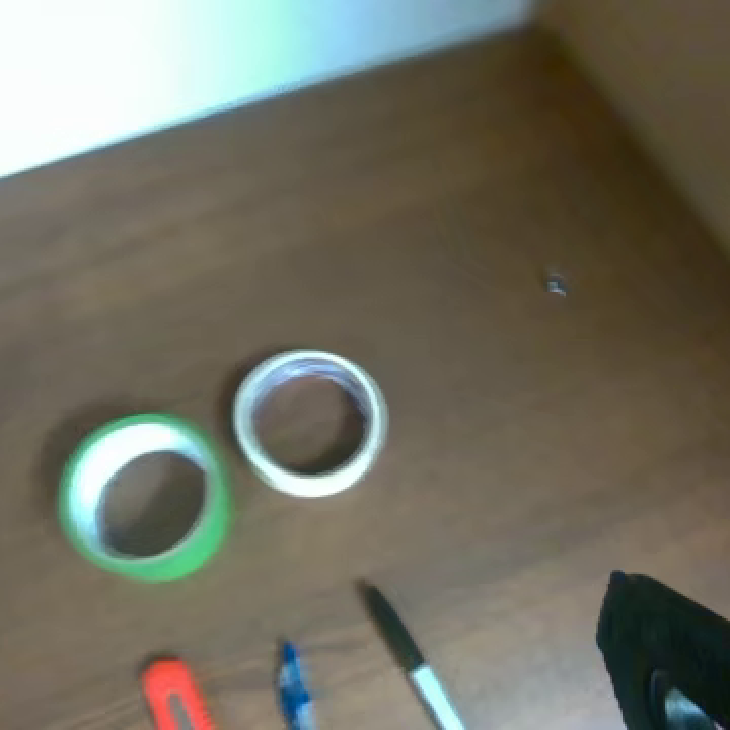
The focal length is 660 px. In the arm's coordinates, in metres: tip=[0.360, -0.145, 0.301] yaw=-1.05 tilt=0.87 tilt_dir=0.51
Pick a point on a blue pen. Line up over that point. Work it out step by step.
Blue pen: pixel (293, 692)
Where the gripper would land: (288, 658)
Gap right in the image ≈ 0.003 m
Gap up in the image ≈ -0.018 m
Image right, in the arm's axes = (cos(yaw), sin(yaw)) = (cos(-1.05), sin(-1.05)) = (0.498, -0.867)
Image up, in the arm's axes = (-sin(yaw), cos(yaw)) = (0.867, 0.498)
Move = gap right · image right + gap up · image up = 0.003 · (0.498, -0.867) + (-0.018) · (0.867, 0.498) = (-0.014, -0.012) m
New position = tip + move = (0.360, -0.145) + (-0.014, -0.012) = (0.346, -0.157) m
Distance to move = √((-0.014)² + (-0.012)²) = 0.018 m
Lined up to begin with (within 0.02 m)? 0.018 < 0.02, so yes
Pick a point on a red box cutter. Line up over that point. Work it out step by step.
Red box cutter: pixel (175, 700)
Where the gripper would land: (288, 658)
Gap right in the image ≈ -0.061 m
Gap up in the image ≈ -0.022 m
Image right, in the arm's axes = (cos(yaw), sin(yaw)) = (cos(-1.05), sin(-1.05)) = (0.498, -0.867)
Image up, in the arm's axes = (-sin(yaw), cos(yaw)) = (0.867, 0.498)
Move = gap right · image right + gap up · image up = -0.061 · (0.498, -0.867) + (-0.022) · (0.867, 0.498) = (-0.049, 0.042) m
New position = tip + move = (0.360, -0.145) + (-0.049, 0.042) = (0.311, -0.103) m
Distance to move = √((-0.049)² + 0.042²) = 0.065 m
Lined up to begin with (within 0.02 m)? 0.065 ≥ 0.02, so no
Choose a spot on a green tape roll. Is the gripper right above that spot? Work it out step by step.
Green tape roll: pixel (144, 434)
Where the gripper would land: (288, 658)
Gap right in the image ≈ -0.086 m
Gap up in the image ≈ 0.121 m
Image right, in the arm's axes = (cos(yaw), sin(yaw)) = (cos(-1.05), sin(-1.05)) = (0.498, -0.867)
Image up, in the arm's axes = (-sin(yaw), cos(yaw)) = (0.867, 0.498)
Move = gap right · image right + gap up · image up = -0.086 · (0.498, -0.867) + 0.121 · (0.867, 0.498) = (0.062, 0.135) m
New position = tip + move = (0.360, -0.145) + (0.062, 0.135) = (0.422, -0.010) m
Distance to move = √(0.062² + 0.135²) = 0.149 m
Lined up (within 0.02 m)? 0.149 ≥ 0.02, so no
